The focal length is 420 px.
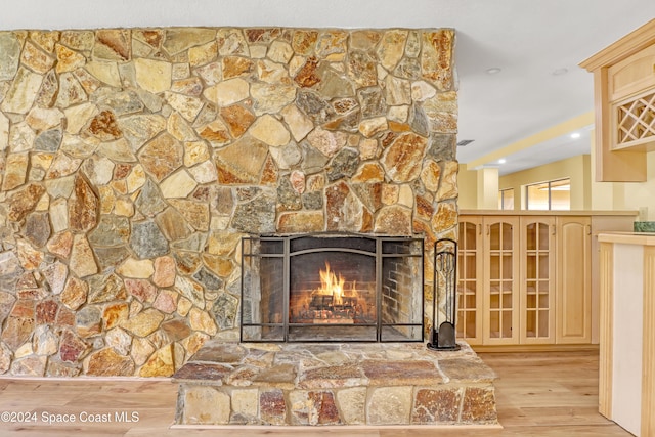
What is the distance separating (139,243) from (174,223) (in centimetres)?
27

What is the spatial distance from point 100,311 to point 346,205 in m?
1.77

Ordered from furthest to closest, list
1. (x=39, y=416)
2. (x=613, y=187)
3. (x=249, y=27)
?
(x=613, y=187)
(x=249, y=27)
(x=39, y=416)

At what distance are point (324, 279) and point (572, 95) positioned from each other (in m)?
3.14

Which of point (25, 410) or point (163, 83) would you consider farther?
point (163, 83)

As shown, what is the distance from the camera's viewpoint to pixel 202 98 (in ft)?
9.11

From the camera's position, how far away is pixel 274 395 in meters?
2.16

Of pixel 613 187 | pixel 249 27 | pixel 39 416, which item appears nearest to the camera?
pixel 39 416

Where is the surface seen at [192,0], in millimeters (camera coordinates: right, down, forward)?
(-798, -1293, 2479)

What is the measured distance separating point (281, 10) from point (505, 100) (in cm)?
273

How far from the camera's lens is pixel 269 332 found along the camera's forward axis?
293cm

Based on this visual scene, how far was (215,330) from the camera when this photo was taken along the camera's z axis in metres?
2.76

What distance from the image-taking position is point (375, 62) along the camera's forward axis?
109 inches

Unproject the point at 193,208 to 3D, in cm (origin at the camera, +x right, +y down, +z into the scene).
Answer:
(-88, -7, 276)

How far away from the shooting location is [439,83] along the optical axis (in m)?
2.75

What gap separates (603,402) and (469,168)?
21.5ft

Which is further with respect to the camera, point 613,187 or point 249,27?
point 613,187

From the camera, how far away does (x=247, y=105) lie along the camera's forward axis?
9.11ft

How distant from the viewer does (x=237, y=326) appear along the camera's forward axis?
276 cm

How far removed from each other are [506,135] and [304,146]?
4171mm

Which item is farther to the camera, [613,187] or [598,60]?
[613,187]

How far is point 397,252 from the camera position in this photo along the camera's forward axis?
9.54ft

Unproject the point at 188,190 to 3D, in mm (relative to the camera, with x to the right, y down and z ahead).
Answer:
(-917, -183, 2762)
